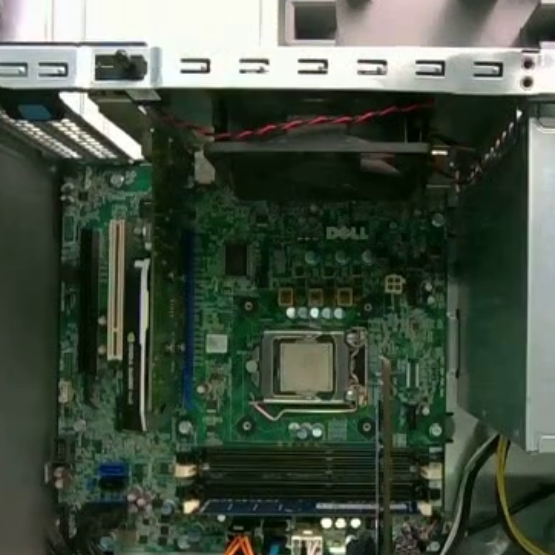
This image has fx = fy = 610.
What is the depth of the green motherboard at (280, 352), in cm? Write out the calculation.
Physical span ~ 24.1 cm
Opposite edges: (60, 346), (445, 357)
Apparent span = sqrt((445 - 60)**2 + (357 - 346)**2) = 385 px
Distance from the camera = focal length * physical span / apparent span = 610 * 24.1 / 385 = 38.2 cm
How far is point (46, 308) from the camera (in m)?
0.367
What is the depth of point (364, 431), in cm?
38.1
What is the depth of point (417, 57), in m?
0.226
